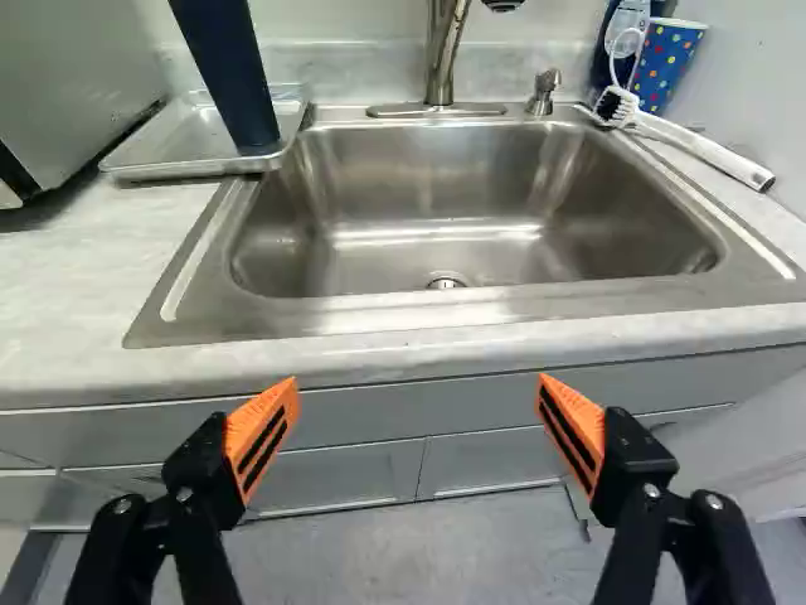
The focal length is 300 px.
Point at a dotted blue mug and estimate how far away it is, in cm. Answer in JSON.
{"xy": [673, 38], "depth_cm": 44.0}
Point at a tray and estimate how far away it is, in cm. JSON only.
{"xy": [185, 141], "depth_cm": 46.1}
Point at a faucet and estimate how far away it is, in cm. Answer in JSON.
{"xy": [435, 107], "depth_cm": 53.6}
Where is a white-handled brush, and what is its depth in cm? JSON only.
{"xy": [617, 110], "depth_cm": 48.6}
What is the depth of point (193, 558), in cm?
8.5
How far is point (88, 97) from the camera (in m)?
0.37
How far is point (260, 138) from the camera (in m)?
0.44
